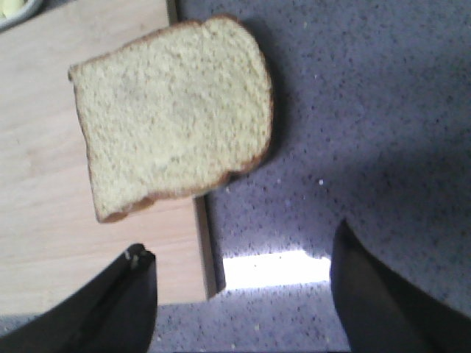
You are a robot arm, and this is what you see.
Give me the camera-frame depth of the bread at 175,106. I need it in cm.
It's about 24.6 cm away.
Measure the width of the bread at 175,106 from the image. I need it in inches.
About 5.6 in.
